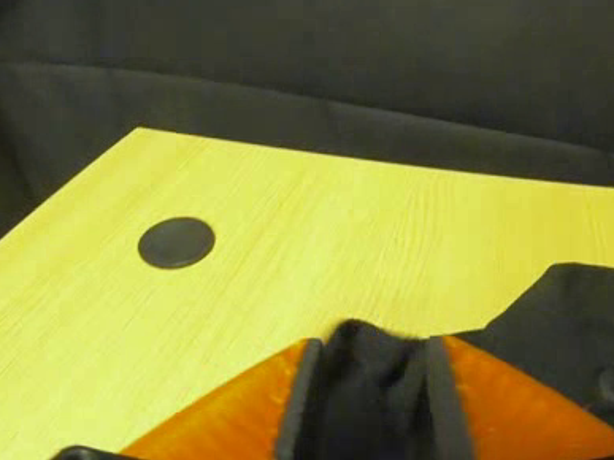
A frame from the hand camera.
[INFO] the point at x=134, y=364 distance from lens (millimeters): 248
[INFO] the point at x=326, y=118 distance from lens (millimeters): 536
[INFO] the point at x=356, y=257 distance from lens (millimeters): 305
